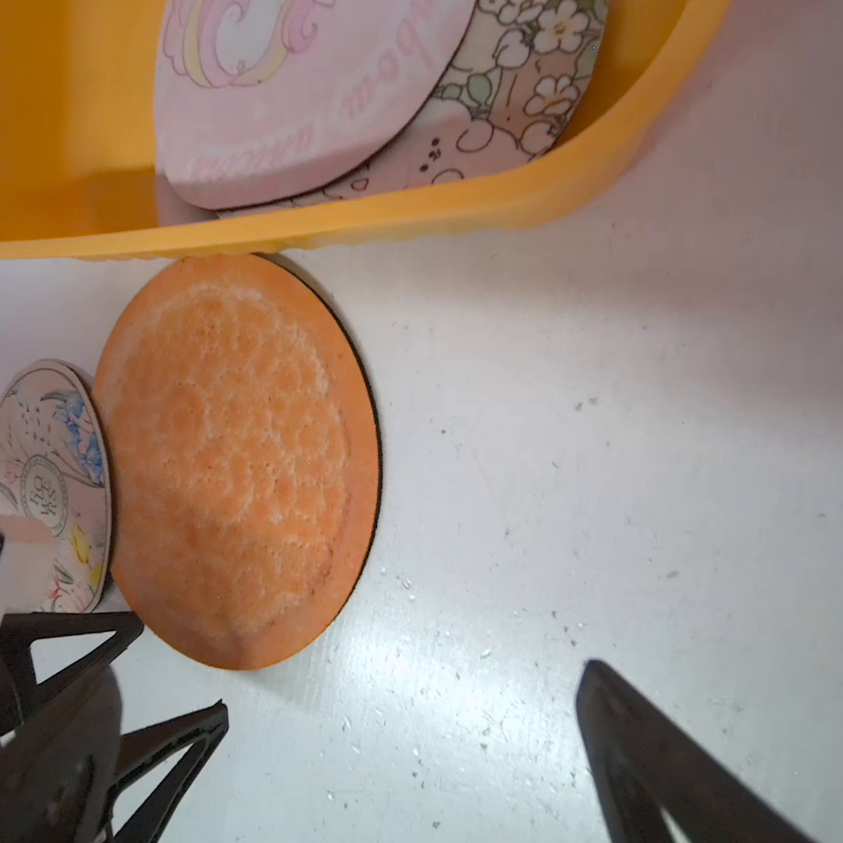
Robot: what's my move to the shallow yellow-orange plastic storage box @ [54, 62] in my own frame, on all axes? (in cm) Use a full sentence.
Along the gripper's own axes, the shallow yellow-orange plastic storage box is offset from the fingertips by 19.1 cm to the left, 14.3 cm up and 29.0 cm forward.
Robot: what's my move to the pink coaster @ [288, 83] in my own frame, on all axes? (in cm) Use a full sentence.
Along the gripper's own axes, the pink coaster @ [288, 83] is offset from the fingertips by 3.3 cm to the left, 11.9 cm up and 18.3 cm forward.
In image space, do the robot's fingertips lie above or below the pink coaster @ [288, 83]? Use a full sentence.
The robot's fingertips appear below the pink coaster @ [288, 83] in the image.
